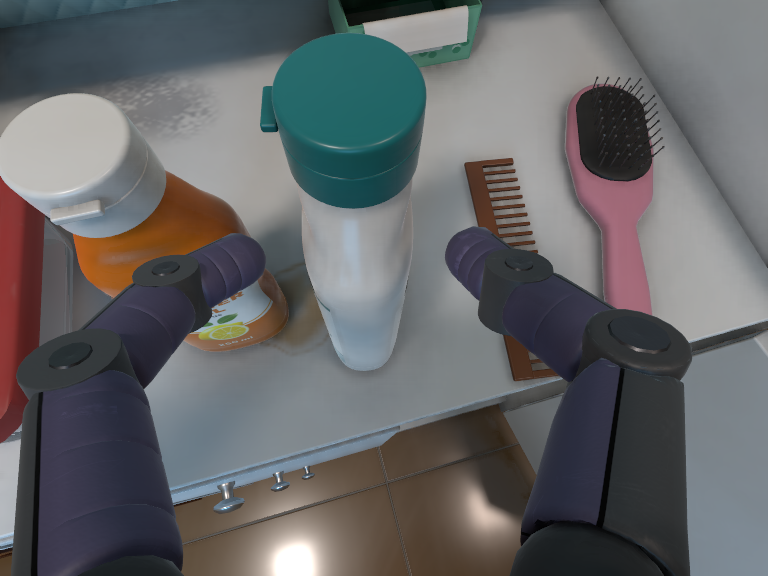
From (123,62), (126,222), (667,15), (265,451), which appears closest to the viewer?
(126,222)

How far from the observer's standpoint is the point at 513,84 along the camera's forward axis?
38.2 centimetres

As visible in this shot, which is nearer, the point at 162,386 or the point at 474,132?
the point at 162,386

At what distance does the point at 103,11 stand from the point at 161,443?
0.395 m

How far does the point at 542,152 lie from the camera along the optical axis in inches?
14.06

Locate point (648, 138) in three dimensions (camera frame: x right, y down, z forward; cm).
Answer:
(19.4, -11.0, 31.9)

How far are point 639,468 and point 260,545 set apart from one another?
105.4cm

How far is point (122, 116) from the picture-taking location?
132 mm

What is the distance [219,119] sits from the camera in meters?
0.361

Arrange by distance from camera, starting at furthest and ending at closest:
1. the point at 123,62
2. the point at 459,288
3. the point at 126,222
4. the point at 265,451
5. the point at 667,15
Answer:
1. the point at 123,62
2. the point at 667,15
3. the point at 459,288
4. the point at 265,451
5. the point at 126,222

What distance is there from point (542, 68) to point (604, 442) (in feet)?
1.337

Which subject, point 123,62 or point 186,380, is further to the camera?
point 123,62

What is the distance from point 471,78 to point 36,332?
14.59 inches

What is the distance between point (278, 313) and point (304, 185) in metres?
0.156

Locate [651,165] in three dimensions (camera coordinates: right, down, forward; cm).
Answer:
(20.7, -9.5, 33.6)

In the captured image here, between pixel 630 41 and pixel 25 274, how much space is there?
1.655ft

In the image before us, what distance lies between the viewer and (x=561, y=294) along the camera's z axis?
0.099 metres

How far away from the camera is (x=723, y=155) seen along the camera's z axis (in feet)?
1.109

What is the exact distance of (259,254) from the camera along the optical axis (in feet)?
0.423

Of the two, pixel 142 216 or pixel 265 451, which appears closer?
pixel 142 216

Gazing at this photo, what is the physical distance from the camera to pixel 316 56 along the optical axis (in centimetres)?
11.5

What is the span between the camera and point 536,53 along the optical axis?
396 mm

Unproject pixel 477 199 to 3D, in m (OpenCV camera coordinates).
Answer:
(0.072, -0.068, 0.335)
